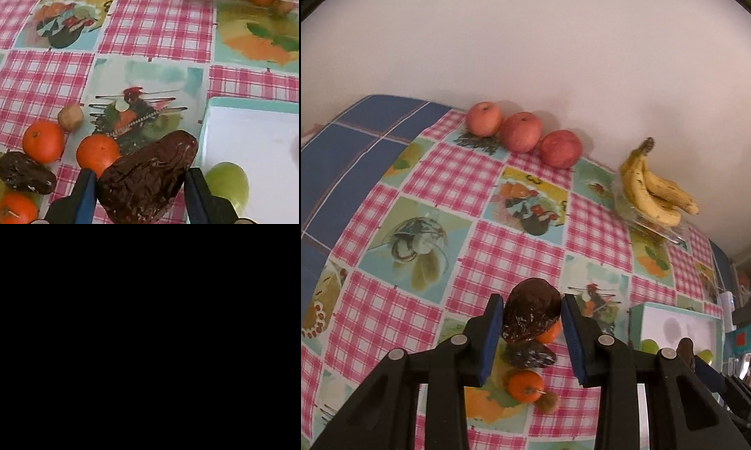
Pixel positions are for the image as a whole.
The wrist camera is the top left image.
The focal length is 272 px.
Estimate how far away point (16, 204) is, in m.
0.200
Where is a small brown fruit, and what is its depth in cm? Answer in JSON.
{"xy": [69, 117], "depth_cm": 24.4}
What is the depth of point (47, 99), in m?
0.281
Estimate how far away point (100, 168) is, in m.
0.215
